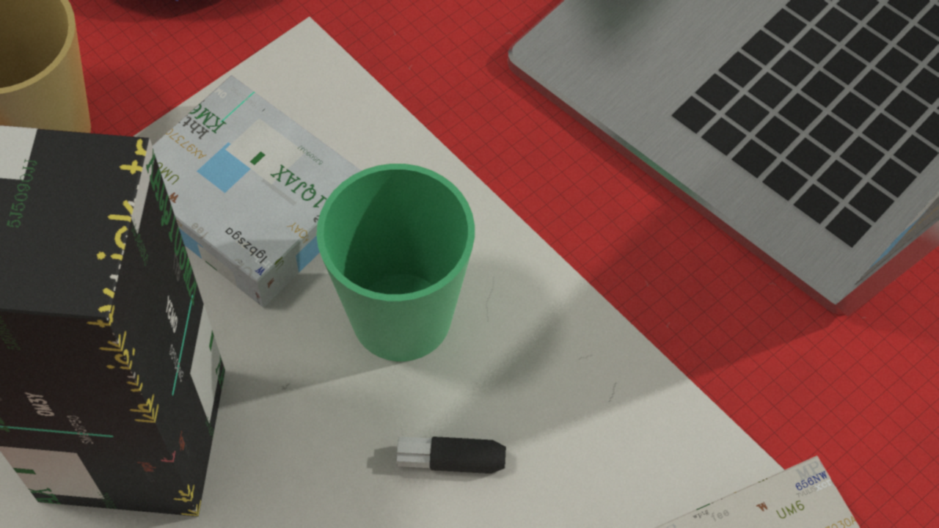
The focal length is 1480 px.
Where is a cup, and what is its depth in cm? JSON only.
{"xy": [397, 254], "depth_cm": 69.5}
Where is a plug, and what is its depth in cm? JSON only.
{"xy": [451, 454], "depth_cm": 65.5}
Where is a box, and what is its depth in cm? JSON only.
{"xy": [248, 188], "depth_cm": 70.2}
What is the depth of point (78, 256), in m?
0.490
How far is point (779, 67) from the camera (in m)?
0.757
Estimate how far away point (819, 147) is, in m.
0.734
